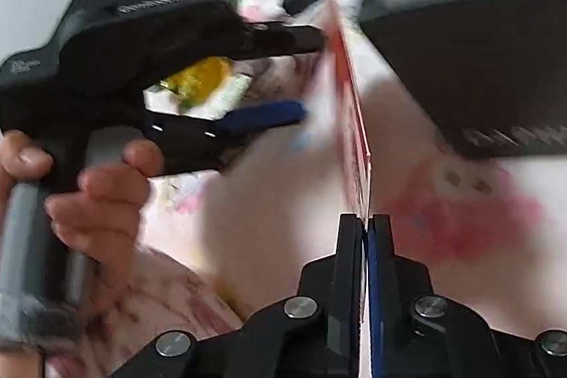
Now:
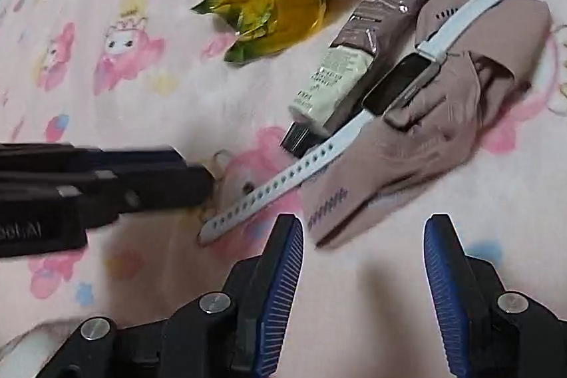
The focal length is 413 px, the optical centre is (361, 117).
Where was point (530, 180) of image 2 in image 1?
[328, 93]
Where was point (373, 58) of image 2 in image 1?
[250, 76]
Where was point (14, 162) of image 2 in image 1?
moved
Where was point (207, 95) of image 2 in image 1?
hidden
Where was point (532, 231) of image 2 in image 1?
[330, 117]
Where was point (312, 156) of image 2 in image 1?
hidden
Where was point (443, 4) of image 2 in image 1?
hidden
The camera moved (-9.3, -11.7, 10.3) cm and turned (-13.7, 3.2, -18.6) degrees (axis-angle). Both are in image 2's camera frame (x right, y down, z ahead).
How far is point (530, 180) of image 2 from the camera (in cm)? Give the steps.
Match in image 1: (328, 93)
Lens distortion: too large to triangulate
Depth by eye ≈ 16.6 cm
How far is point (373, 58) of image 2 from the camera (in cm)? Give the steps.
Match in image 1: (250, 76)
Lens distortion: small
With the camera's turn undone = (250, 76) rotated by (13.7, -3.2, 18.6) degrees = (254, -69)
Shift in y = -69 - 58 = -127 px
Pixels from centre = -69 - 117 = -186 px
Depth = (focal length · move down - pixels from centre · move ahead) / shift = (413 · (-11.7) - (-186) · 10.3) / (-127) = (-4832.1 - (-1915.8)) / (-127) = -2916.3 / (-127) = 23.0 cm
